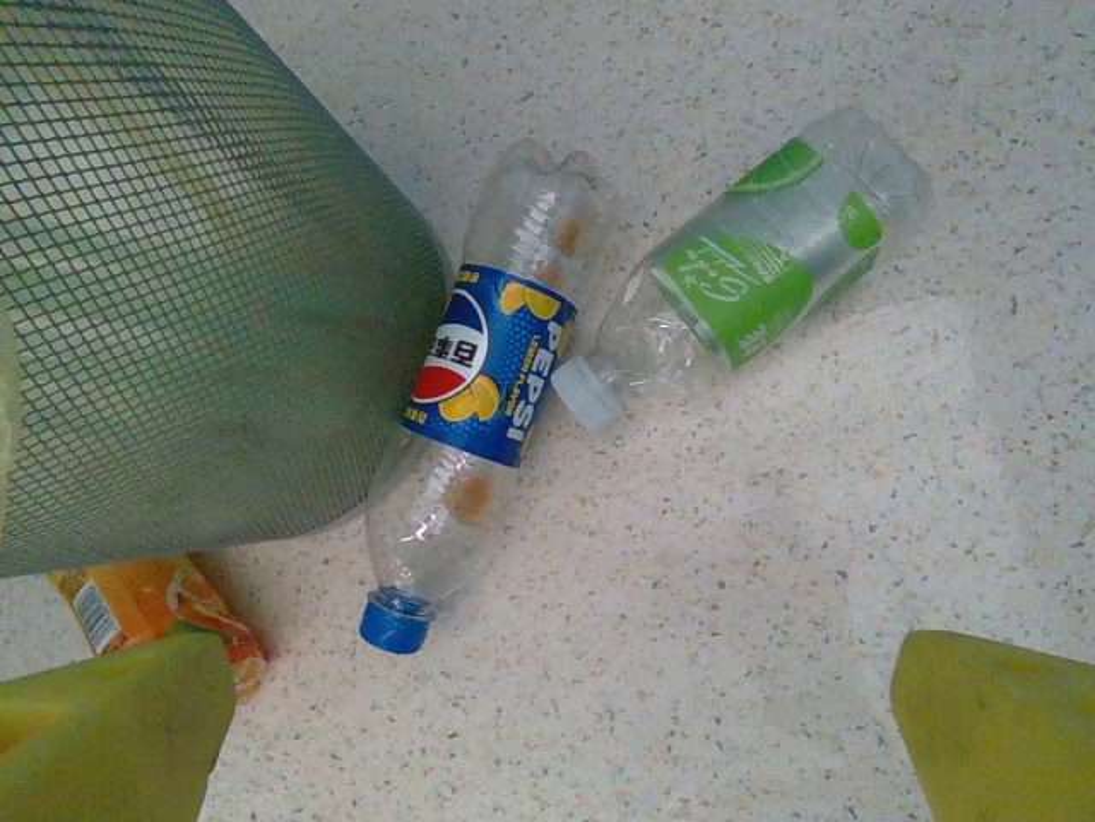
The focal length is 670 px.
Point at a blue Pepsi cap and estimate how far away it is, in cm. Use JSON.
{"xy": [397, 617], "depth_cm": 29.2}
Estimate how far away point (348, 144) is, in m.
0.276
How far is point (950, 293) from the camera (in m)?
0.283
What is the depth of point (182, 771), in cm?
8.2
